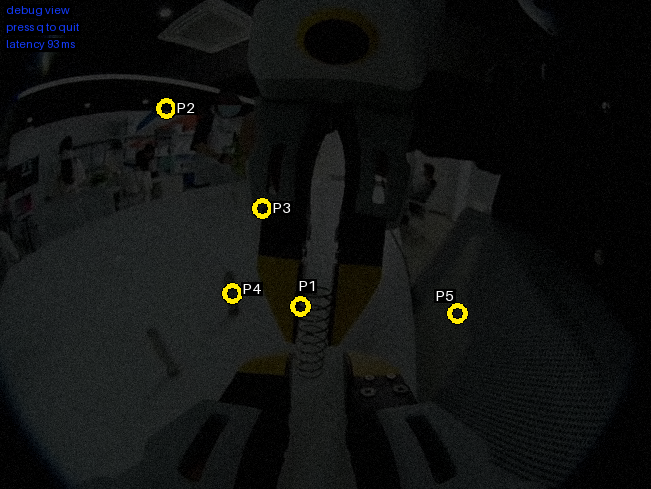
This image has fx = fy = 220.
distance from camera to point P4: 24 cm
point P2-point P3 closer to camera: point P3
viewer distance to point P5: 23 cm
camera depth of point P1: 10 cm
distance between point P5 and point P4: 28 cm
